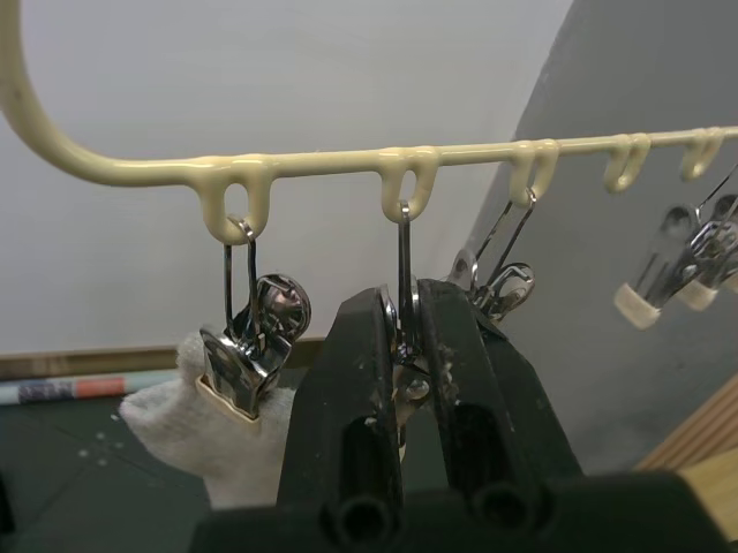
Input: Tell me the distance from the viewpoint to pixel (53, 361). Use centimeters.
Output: 92.0 centimeters.
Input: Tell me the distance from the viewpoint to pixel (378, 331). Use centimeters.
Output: 8.5 centimeters.
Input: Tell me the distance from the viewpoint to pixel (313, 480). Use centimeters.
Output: 6.3 centimeters.
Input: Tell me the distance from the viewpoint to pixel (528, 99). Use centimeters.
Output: 92.6 centimeters.
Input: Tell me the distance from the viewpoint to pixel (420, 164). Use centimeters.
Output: 11.9 centimeters.
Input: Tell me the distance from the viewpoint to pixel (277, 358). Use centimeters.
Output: 13.3 centimeters.
